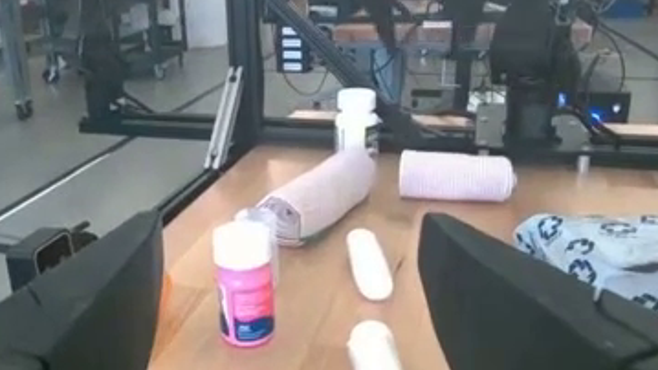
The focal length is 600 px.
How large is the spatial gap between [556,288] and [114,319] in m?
0.056

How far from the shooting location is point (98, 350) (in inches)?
2.69

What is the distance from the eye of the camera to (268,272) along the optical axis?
15.34 inches

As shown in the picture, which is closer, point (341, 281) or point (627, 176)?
point (341, 281)

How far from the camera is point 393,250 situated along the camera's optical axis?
53.2 cm

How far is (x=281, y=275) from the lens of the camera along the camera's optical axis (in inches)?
19.18

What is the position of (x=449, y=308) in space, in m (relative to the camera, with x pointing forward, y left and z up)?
(0.098, -0.018, -0.019)

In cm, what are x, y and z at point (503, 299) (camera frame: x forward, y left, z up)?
(8.4, -2.3, -1.5)

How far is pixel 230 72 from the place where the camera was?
0.786 meters

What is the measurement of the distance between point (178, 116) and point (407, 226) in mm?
425

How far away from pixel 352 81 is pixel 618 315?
0.716m

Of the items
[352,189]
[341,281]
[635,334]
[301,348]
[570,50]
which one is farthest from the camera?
[570,50]

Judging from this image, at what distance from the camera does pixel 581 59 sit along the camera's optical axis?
73.3 centimetres

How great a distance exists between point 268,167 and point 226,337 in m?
0.357

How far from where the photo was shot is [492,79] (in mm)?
740

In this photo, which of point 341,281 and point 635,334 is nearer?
point 635,334

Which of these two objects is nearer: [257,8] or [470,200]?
[470,200]

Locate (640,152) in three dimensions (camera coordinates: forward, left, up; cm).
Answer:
(72.1, -34.5, 3.8)

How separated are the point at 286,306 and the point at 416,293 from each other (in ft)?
0.326

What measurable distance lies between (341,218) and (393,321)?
0.172 metres

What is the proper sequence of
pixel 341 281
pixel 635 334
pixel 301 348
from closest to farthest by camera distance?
pixel 635 334 < pixel 301 348 < pixel 341 281

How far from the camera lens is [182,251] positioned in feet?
1.727

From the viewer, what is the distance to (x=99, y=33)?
76.3 cm
